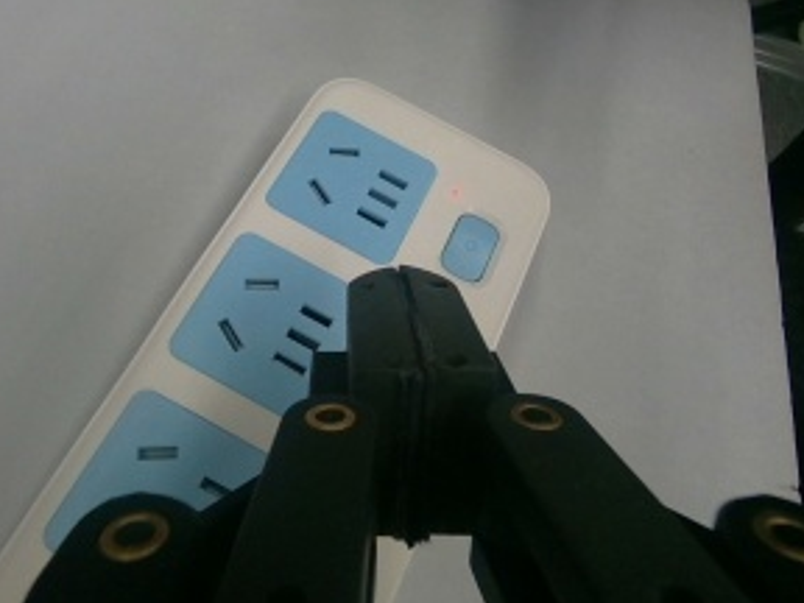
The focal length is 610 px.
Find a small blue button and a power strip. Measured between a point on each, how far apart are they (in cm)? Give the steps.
Small blue button: at (473, 238), depth ~ 15.1 cm
Power strip: at (378, 191), depth ~ 15.2 cm
Gap in the image plane ~ 2.6 cm
Depth gap = 15.2 - 15.1 = 0.1 cm
Distance = sqrt(gap in the image plane**2 + depth gap**2) = sqrt(2.6**2 + 0.1**2) = 2.6 cm
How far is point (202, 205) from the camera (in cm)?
17.5
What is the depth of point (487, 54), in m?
0.214
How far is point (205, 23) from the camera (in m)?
0.199
